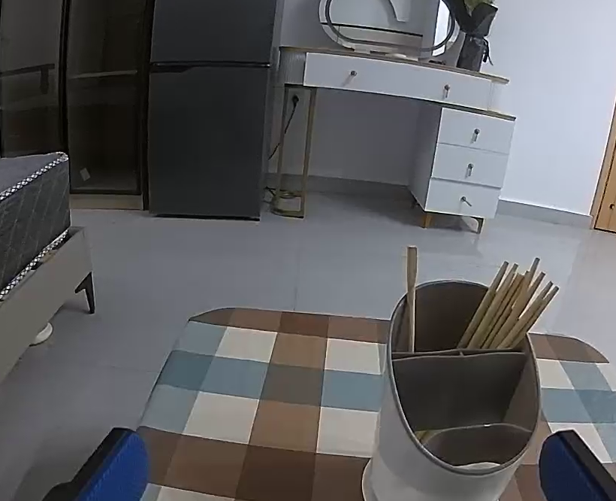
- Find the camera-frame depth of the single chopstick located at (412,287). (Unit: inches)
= 12.0
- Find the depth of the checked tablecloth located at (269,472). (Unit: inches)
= 14.0
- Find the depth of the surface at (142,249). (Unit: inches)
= 62.0
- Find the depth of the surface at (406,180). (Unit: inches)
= 92.4
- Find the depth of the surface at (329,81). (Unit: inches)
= 66.5
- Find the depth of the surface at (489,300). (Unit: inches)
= 12.1
